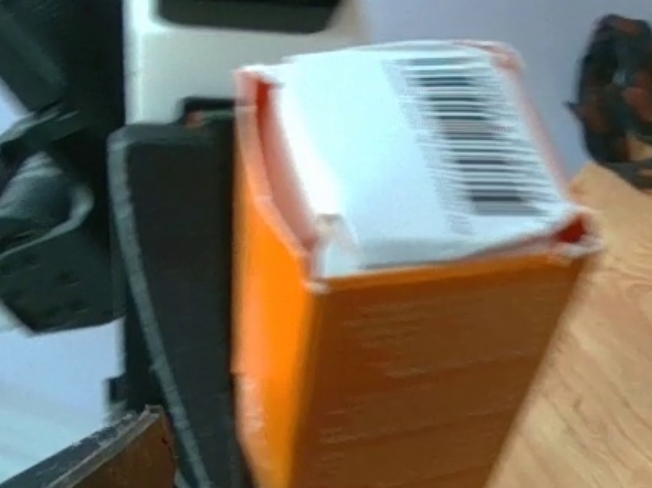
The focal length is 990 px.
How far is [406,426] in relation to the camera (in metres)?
0.126

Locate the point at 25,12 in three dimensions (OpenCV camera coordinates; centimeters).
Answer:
(-8.1, -6.3, 28.7)

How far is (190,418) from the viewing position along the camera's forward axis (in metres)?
0.217

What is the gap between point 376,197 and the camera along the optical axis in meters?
0.108

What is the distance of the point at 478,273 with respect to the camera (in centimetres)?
10.6

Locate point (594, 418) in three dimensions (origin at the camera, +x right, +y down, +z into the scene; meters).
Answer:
(0.162, 0.105, 0.570)

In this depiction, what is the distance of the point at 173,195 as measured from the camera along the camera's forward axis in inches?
8.72

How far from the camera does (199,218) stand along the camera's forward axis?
0.729 feet

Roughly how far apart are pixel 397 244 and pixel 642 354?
0.504 meters

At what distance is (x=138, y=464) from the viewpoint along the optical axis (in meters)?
0.137

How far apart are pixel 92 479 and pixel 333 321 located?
37mm

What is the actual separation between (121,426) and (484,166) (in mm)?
64

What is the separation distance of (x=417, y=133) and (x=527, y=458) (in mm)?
526

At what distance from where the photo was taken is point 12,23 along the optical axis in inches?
11.50

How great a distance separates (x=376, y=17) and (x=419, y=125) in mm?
708

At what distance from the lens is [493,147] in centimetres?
11.2

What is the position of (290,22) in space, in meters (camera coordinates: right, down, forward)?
(-0.007, -0.050, 0.230)
